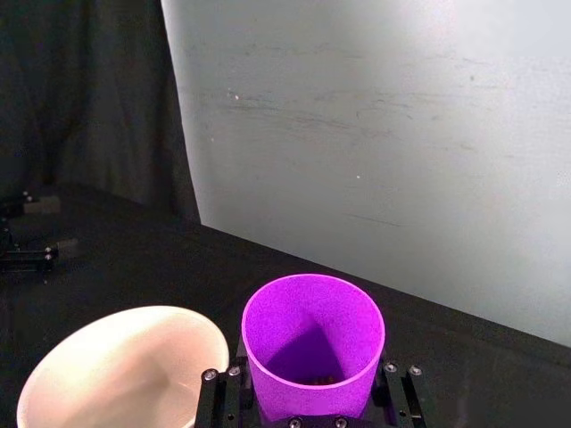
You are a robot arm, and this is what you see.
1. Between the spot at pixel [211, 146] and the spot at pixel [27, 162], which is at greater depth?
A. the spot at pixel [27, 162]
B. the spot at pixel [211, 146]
B
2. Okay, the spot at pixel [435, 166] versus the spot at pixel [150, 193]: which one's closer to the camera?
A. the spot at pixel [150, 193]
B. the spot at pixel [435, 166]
B
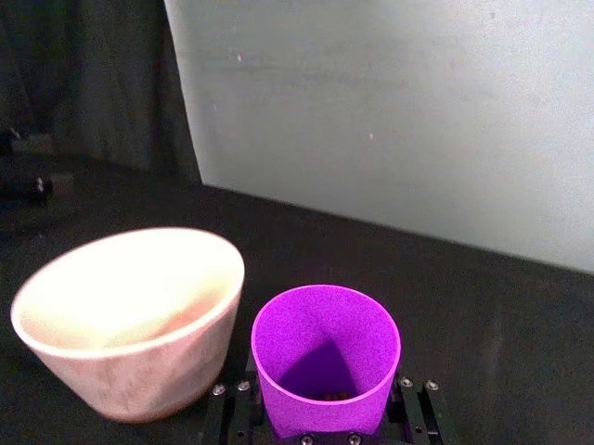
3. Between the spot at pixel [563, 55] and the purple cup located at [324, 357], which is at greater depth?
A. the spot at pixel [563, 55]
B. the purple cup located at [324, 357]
A
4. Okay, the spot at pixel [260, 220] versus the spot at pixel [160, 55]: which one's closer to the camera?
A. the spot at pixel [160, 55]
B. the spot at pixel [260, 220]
B
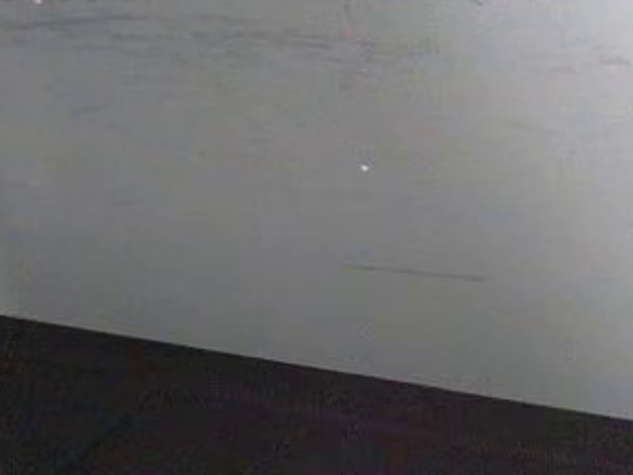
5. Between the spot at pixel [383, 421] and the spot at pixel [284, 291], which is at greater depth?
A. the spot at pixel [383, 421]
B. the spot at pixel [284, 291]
B
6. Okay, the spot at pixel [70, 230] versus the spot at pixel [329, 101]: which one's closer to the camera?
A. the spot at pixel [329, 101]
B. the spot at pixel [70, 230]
A
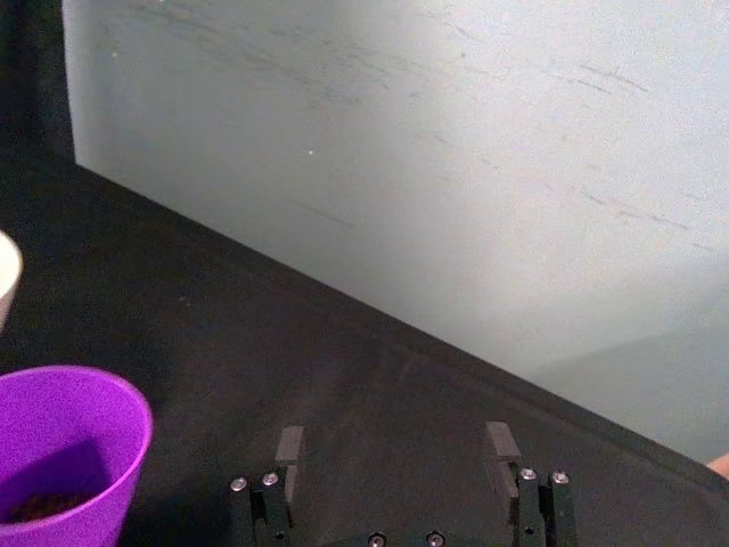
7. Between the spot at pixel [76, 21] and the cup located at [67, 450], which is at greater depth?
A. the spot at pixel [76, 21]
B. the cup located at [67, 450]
A
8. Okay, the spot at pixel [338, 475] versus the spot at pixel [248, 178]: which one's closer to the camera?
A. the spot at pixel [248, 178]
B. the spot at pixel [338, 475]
B
